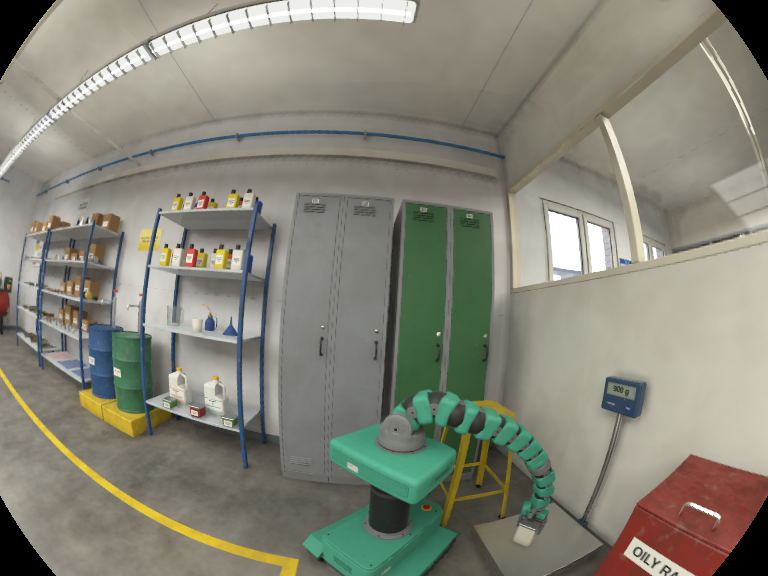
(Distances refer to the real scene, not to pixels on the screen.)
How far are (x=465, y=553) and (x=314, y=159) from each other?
277.5 cm

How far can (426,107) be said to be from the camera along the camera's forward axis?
1.916 meters

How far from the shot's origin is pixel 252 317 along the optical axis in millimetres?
1805

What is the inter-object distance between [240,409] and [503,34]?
2.928 m

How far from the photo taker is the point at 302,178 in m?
1.946

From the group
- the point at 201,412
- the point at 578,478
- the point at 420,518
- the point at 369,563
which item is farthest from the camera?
the point at 201,412

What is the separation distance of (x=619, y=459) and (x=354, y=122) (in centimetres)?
299.0

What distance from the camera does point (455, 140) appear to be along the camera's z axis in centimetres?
210.8

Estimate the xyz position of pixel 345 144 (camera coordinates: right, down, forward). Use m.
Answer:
(-0.330, -1.229, 2.009)

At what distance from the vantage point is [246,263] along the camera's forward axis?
4.637 feet

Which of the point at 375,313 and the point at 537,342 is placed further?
the point at 537,342

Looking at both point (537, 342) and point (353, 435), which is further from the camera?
point (537, 342)

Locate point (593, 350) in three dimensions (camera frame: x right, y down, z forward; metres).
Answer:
(1.094, 0.327, 1.043)

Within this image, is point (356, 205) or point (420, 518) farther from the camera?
point (356, 205)

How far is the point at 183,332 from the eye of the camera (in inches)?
52.40

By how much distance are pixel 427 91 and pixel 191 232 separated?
2317 millimetres

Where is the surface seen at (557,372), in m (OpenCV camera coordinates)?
(1.060, 0.516, 1.308)

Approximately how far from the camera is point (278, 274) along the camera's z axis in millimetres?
1855

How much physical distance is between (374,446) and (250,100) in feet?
8.905

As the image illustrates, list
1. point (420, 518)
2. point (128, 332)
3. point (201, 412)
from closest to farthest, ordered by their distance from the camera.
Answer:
point (420, 518) < point (201, 412) < point (128, 332)

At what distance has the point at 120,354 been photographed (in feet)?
3.973

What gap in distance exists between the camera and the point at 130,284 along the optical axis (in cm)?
170.5

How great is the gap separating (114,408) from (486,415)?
2.541 meters
